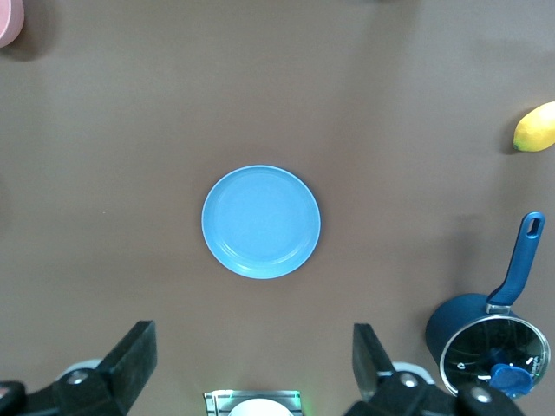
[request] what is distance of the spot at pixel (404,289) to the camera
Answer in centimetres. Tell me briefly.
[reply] I'd say 60.4 cm.
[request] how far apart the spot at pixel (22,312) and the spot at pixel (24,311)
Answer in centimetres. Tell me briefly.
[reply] Estimated: 0.6 cm.
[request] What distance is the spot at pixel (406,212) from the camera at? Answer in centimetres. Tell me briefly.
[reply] 56.8 cm from the camera.
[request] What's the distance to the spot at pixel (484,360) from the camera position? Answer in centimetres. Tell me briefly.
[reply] Roughly 55.1 cm from the viewpoint.
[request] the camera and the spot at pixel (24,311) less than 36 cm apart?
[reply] no
